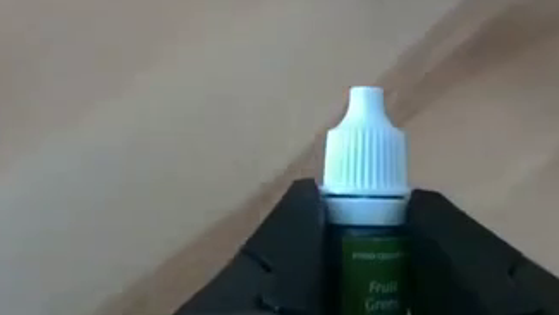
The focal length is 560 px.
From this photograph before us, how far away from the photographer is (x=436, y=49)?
6.34 inches

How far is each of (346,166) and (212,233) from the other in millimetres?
60

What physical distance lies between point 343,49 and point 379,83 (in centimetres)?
1.4

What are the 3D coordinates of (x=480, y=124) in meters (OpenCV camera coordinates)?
(0.059, -0.010, 0.160)

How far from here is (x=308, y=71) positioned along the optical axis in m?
0.155

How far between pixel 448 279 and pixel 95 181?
0.324 ft

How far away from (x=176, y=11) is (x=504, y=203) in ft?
0.354

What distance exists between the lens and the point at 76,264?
5.57 inches

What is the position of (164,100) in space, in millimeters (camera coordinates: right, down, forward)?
(-30, -15, 149)

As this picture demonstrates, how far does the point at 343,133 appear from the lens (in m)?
0.100

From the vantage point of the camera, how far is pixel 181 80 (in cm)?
15.0

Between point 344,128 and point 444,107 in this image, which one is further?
point 444,107

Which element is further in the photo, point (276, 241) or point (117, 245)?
point (117, 245)

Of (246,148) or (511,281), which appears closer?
(511,281)

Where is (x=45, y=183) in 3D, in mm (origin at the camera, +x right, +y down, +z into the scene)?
(-58, 6, 143)

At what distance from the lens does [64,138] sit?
0.144 m

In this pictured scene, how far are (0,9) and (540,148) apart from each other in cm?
15.5

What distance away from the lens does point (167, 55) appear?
150mm

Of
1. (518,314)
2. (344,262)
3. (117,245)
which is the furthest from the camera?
(117,245)

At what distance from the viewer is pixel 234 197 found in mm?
148

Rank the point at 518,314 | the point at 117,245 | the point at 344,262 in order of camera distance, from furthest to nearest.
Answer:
the point at 117,245 > the point at 344,262 > the point at 518,314

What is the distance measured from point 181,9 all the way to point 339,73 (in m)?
0.047

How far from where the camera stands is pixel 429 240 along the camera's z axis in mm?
82
